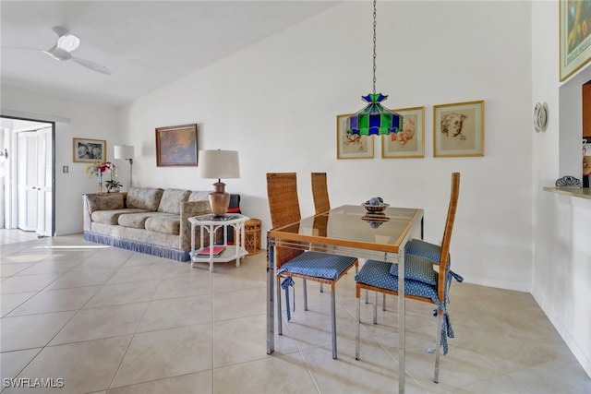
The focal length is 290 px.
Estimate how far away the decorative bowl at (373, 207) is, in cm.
236.5
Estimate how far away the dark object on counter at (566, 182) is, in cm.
195.0
